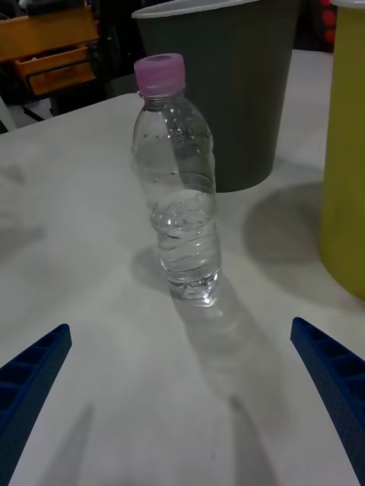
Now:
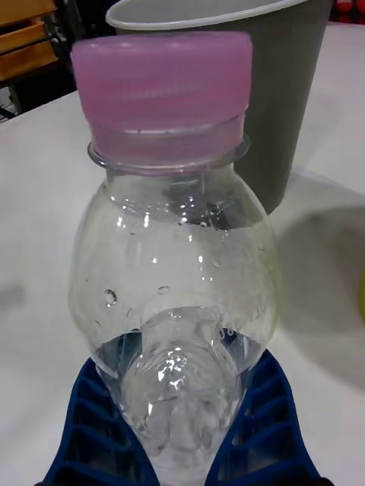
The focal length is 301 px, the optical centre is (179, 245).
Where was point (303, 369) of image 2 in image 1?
[263, 285]
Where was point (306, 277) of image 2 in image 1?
[277, 227]
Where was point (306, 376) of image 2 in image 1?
[264, 290]
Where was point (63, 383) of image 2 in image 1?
[69, 288]
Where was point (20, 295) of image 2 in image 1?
[42, 233]
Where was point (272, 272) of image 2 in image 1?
[249, 221]
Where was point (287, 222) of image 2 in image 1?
[269, 191]
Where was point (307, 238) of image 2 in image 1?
[284, 202]
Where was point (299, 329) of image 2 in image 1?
[265, 260]
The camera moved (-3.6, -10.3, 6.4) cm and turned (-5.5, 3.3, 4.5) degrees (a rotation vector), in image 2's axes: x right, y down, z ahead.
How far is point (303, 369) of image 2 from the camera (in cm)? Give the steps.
Same point in image 1: (263, 285)
Lens distortion: small
With the camera's turn undone = (263, 285) rotated by (5.5, -3.3, -4.5) degrees = (246, 250)
Shift in y = 250 − 369 = -119 px
Pixels from centre = 250 − 245 = 5 px
Depth = (focal length × move down − pixels from centre × move ahead) / shift = (301 × (-10.3) − 5 × 6.4) / (-119) = (-3100.3 − 32) / (-119) = -3132.3 / (-119) = 26.3 cm
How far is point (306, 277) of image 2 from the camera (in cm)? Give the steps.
Same point in image 1: (277, 227)
Lens distortion: small
With the camera's turn undone = (277, 227) rotated by (5.5, -3.3, -4.5) degrees = (256, 191)
Shift in y = 191 − 277 = -86 px
Pixels from centre = 191 − 245 = -54 px
Depth = (focal length × move down − pixels from centre × move ahead) / shift = (301 × (-10.3) − (-54) × 6.4) / (-86) = (-3100.3 − (-345.6)) / (-86) = -2754.7 / (-86) = 32.0 cm
